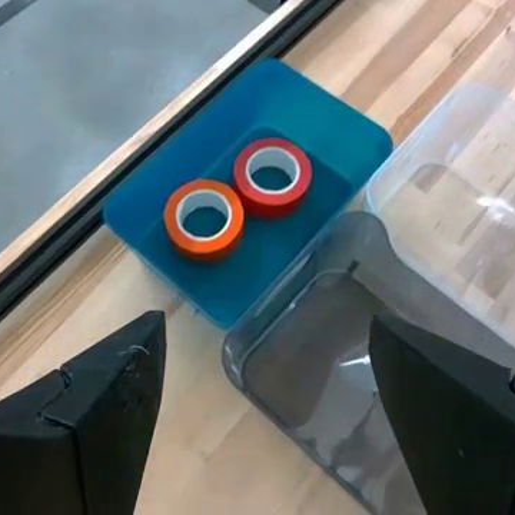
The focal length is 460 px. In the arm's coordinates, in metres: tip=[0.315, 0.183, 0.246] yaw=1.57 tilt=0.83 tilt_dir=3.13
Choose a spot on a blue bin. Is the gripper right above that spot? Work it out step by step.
Blue bin: pixel (332, 136)
Going straight down, the gripper lands at: (242, 447)
Error right in the picture ≈ 0.076 m
Error up in the picture ≈ 0.228 m
Picture right, in the arm's axes = (cos(yaw), sin(yaw)) = (cos(1.57), sin(1.57)) = (0.001, 1.000)
Picture up, in the arm's axes = (-sin(yaw), cos(yaw)) = (-1.000, 0.001)
Move = error right * picture right + error up * picture up = 0.076 * (0.001, 1.000) + 0.228 * (-1.000, 0.001) = (-0.228, 0.076) m
Target = tip + move = (0.315, 0.183) + (-0.228, 0.076) = (0.087, 0.259) m
Length of the move = sqrt((-0.228)^2 + 0.076^2) = 0.240 m
Lined up (within 0.02 m)? 0.240 >= 0.02, so no
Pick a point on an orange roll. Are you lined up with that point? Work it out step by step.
Orange roll: pixel (203, 219)
Going straight down, the gripper lands at: (242, 447)
Error right in the picture ≈ -0.028 m
Error up in the picture ≈ 0.166 m
Picture right, in the arm's axes = (cos(yaw), sin(yaw)) = (cos(1.57), sin(1.57)) = (0.001, 1.000)
Picture up, in the arm's axes = (-sin(yaw), cos(yaw)) = (-1.000, 0.001)
Move = error right * picture right + error up * picture up = -0.028 * (0.001, 1.000) + 0.166 * (-1.000, 0.001) = (-0.166, -0.028) m
Target = tip + move = (0.315, 0.183) + (-0.166, -0.028) = (0.149, 0.155) m
Length of the move = sqrt((-0.166)^2 + (-0.028)^2) = 0.168 m
Lined up (within 0.02 m)? 0.168 >= 0.02, so no
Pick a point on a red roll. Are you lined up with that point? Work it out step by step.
Red roll: pixel (272, 175)
Going straight down, the gripper lands at: (242, 447)
Error right in the picture ≈ 0.028 m
Error up in the picture ≈ 0.209 m
Picture right, in the arm's axes = (cos(yaw), sin(yaw)) = (cos(1.57), sin(1.57)) = (0.001, 1.000)
Picture up, in the arm's axes = (-sin(yaw), cos(yaw)) = (-1.000, 0.001)
Move = error right * picture right + error up * picture up = 0.028 * (0.001, 1.000) + 0.209 * (-1.000, 0.001) = (-0.209, 0.028) m
Target = tip + move = (0.315, 0.183) + (-0.209, 0.028) = (0.106, 0.211) m
Length of the move = sqrt((-0.209)^2 + 0.028^2) = 0.211 m
Lined up (within 0.02 m)? 0.211 >= 0.02, so no
